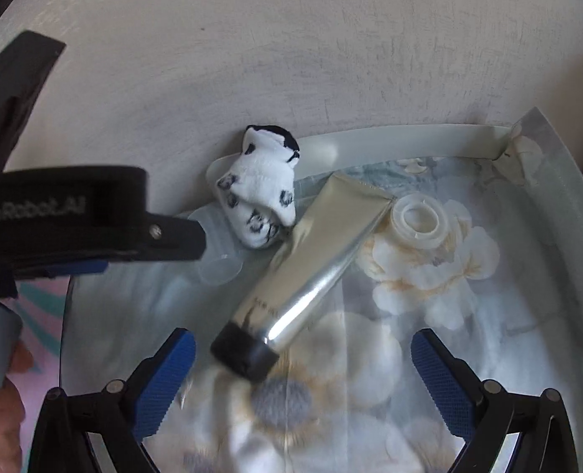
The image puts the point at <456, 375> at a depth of 6.3 cm.
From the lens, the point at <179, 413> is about 13.9 cm away.
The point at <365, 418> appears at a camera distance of 12.0 cm.
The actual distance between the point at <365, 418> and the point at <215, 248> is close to 16.4 cm.
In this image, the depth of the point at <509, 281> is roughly 13.9 cm.
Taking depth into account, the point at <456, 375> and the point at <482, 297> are 11.1 cm apart.
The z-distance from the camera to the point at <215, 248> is 20.1 cm.
